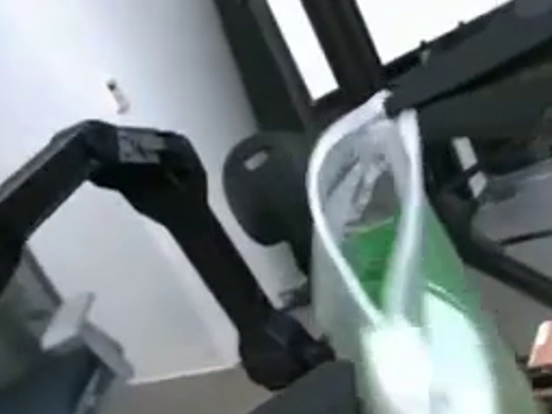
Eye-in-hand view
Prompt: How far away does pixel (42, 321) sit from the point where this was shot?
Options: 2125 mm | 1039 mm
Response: 2125 mm

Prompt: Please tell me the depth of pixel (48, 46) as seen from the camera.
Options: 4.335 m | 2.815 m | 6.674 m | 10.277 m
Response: 2.815 m

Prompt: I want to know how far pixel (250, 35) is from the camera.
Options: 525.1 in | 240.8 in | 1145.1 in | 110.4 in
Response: 110.4 in

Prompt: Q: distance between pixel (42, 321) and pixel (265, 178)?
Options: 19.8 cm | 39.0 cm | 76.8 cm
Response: 76.8 cm

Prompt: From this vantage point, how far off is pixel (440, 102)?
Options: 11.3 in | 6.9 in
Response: 6.9 in

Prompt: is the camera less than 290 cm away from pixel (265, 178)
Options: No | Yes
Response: Yes

